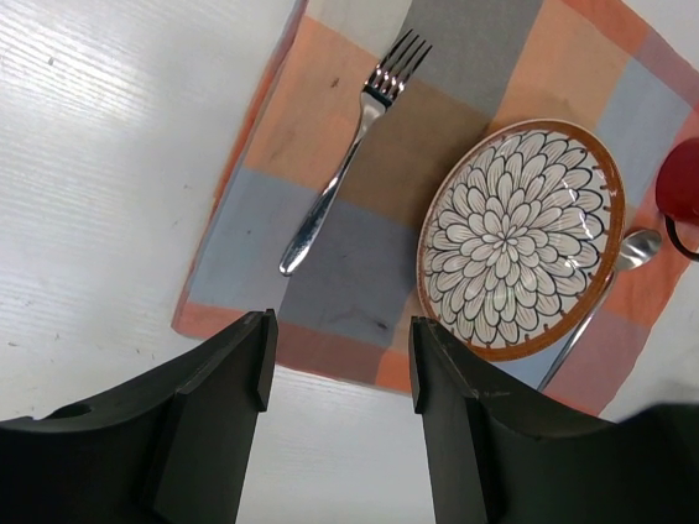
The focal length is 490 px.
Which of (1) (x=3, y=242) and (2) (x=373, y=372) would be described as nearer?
(1) (x=3, y=242)

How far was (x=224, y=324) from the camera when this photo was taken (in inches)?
14.10

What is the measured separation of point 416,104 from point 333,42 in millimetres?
74

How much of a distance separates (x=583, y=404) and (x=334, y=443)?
27.9 centimetres

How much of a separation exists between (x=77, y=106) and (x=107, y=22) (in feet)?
0.17

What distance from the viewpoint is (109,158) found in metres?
0.30

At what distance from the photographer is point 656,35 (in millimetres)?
410

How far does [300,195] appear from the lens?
0.35 m

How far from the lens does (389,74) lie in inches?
13.38

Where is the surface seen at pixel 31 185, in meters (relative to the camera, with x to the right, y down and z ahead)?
(-0.192, -0.046, 0.295)

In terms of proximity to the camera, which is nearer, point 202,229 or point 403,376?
point 202,229

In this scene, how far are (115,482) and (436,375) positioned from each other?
6.8 cm

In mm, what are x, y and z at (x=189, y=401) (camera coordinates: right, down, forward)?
(-28, 25, 86)

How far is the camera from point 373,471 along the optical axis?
464 millimetres

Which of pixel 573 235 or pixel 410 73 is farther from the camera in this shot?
pixel 573 235

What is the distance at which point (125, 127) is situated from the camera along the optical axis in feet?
0.99

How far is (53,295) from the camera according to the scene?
318 mm
